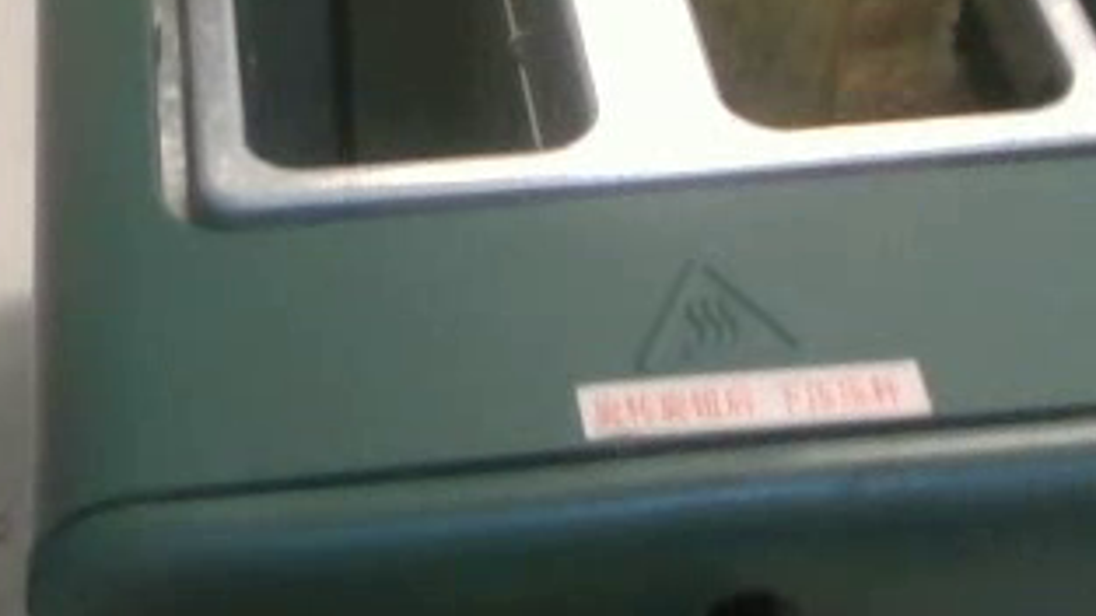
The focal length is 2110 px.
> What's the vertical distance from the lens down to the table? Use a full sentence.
The camera is 28.9 cm above the table.
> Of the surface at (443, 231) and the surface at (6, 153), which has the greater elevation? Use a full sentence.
The one that's higher is the surface at (443, 231).
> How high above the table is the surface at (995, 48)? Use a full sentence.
Measured up from the table, the surface at (995, 48) is at 14.9 cm.
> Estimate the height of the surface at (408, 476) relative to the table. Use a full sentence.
The surface at (408, 476) is 15.4 cm above the table.
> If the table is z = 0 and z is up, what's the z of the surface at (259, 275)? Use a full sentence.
Relative to the table, the height of the surface at (259, 275) is 15.6 cm.
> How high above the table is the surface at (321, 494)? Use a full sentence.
The surface at (321, 494) is 15.4 cm above the table.
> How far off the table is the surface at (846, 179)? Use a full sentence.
The surface at (846, 179) is 15.6 cm above the table.
